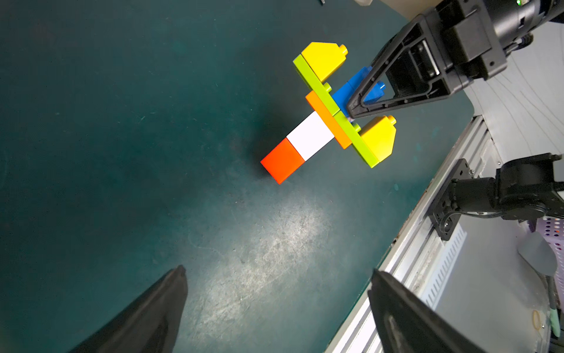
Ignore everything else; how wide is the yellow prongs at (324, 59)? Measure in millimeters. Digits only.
31
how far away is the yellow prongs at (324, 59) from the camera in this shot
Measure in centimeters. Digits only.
17.9
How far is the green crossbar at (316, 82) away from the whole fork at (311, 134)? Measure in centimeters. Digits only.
4.5
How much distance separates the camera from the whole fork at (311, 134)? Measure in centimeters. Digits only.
20.0
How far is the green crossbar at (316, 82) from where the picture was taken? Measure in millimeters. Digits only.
181
